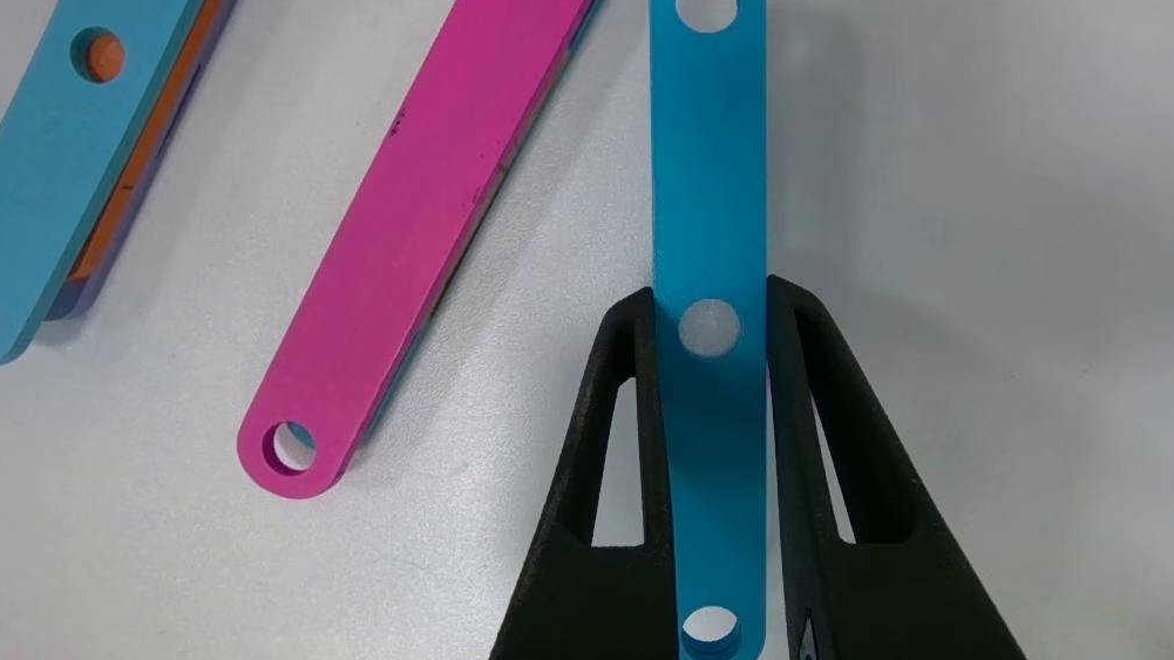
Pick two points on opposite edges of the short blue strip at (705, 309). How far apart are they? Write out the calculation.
Real span ≈ 1.8 cm
Endpoints: (656, 309), (765, 309)
Span in the image = 765 − 656 = 109 px
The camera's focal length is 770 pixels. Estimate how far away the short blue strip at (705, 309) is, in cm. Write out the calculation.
Distance from the camera = focal length × real span / span in the image = 770 × 1.8 / 109 = 12.7 cm
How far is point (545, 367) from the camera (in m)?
0.143
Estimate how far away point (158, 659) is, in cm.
14.9
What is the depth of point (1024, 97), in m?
0.139
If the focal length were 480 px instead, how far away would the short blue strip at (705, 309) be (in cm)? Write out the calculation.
Distance from the camera = focal length × real span / span in the image = 480 × 1.8 / 109 = 7.9 cm
